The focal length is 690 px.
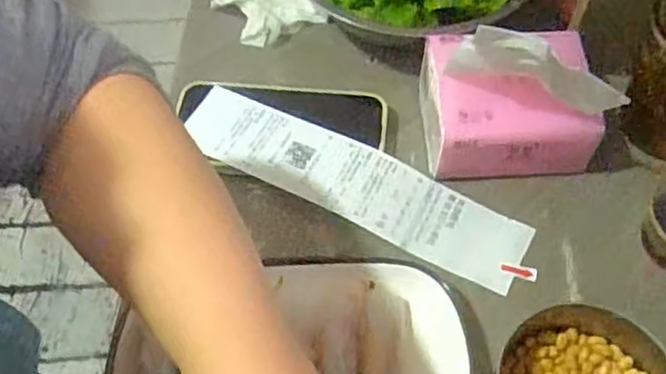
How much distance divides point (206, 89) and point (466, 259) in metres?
0.226

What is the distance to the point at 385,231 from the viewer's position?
450mm

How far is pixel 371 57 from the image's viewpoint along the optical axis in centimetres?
54.2

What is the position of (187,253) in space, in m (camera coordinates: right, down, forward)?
(-0.058, 0.027, 0.283)

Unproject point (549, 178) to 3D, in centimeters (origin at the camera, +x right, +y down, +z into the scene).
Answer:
(15.1, -0.6, 47.7)

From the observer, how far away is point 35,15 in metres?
0.301

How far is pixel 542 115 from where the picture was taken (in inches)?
17.38

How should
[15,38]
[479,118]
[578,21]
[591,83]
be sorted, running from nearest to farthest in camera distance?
[15,38]
[591,83]
[479,118]
[578,21]

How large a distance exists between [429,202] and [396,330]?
97 millimetres

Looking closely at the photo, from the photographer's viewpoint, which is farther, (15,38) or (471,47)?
(471,47)

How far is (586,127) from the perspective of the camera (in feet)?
1.451

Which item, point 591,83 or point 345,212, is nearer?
point 591,83

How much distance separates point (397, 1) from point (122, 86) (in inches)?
10.24

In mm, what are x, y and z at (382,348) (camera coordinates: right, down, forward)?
(29, 93, 398)

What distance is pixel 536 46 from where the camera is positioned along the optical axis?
382 millimetres

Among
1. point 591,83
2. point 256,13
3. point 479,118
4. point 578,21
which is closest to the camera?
point 591,83

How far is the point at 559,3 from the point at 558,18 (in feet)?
0.037

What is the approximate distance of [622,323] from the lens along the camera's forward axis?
37.1 cm

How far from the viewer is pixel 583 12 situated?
0.479m

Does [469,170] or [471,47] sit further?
[469,170]

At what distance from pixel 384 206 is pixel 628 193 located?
0.549 feet

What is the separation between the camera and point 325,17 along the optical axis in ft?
1.812

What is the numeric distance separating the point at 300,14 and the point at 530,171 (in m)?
0.219
